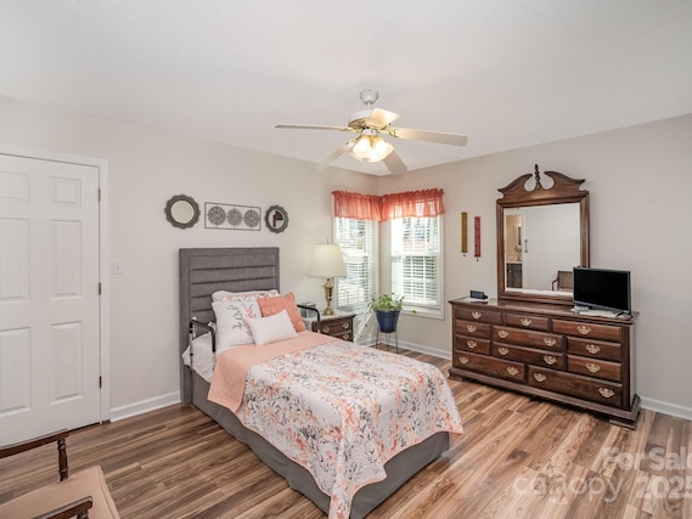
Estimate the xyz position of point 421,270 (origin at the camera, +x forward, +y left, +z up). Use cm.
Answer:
(513, -104, -15)

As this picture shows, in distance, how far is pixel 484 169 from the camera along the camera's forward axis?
4.41 m

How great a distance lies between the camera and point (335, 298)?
16.3 ft

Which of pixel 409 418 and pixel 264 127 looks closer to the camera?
pixel 409 418

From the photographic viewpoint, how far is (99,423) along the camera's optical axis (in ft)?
10.0

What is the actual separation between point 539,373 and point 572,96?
241cm

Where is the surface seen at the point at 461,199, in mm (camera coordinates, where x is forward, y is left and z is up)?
(4641, -1447, 747)

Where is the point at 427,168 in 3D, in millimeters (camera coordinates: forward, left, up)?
(4971, -1094, 1227)

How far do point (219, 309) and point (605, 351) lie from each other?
131 inches

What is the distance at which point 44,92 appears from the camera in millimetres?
2566

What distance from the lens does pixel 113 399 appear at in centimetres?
313

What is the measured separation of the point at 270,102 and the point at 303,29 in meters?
0.95

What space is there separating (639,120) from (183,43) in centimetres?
370

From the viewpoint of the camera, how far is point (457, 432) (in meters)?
2.52

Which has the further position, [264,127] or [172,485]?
[264,127]

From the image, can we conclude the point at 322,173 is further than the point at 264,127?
Yes

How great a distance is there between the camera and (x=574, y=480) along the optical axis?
2.33m

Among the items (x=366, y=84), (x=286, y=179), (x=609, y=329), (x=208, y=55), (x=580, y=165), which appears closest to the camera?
(x=208, y=55)

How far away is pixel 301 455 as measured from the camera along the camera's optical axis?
2109mm

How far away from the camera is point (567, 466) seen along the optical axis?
2.48 meters

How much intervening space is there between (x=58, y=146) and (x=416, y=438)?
3.41 metres

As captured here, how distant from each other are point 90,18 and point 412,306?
451 centimetres

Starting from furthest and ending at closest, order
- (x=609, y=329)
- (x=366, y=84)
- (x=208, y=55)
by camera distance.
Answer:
1. (x=609, y=329)
2. (x=366, y=84)
3. (x=208, y=55)
